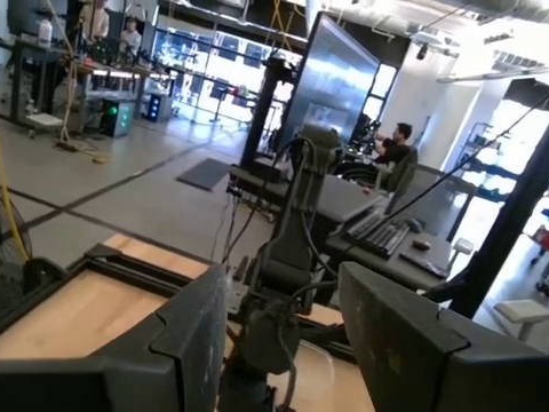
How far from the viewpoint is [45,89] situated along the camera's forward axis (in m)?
4.371

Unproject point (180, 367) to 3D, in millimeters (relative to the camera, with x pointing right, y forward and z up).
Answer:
(-15, 58, -26)

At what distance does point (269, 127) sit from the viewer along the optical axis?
53.06 inches

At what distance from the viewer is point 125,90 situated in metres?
5.138

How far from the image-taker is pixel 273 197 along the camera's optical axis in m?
1.235

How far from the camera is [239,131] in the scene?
215.86 inches

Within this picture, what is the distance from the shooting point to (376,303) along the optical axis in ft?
0.269

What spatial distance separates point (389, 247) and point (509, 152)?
3.936 meters

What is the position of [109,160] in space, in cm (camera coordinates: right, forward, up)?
(-187.5, 406.5, 51.2)

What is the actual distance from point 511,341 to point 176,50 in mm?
5918

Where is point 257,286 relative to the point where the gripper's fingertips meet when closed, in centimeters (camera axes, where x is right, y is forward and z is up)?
(-2.4, 37.1, -8.5)

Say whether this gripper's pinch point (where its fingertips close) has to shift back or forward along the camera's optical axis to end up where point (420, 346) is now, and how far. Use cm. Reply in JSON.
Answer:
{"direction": "back", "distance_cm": 4.3}

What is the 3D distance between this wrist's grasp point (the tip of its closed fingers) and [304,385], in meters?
0.615

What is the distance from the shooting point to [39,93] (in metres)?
4.360

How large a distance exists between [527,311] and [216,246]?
2081 millimetres

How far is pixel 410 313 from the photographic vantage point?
0.074 meters

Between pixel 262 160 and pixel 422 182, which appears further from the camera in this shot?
pixel 422 182

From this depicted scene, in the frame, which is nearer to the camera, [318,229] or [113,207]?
[318,229]

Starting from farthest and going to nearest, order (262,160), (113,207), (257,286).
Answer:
1. (113,207)
2. (262,160)
3. (257,286)

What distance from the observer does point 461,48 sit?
4981 mm

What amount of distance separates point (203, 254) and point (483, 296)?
231.0cm

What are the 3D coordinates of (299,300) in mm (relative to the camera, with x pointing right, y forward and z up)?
(30, 470, -119)

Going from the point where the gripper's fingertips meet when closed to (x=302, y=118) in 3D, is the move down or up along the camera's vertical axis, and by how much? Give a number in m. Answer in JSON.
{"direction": "up", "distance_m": 0.314}

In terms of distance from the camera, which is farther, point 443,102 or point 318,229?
point 443,102

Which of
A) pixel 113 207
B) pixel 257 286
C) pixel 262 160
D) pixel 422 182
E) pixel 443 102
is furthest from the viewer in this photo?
pixel 443 102

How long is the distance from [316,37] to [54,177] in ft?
9.808

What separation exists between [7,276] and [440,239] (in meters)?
1.575
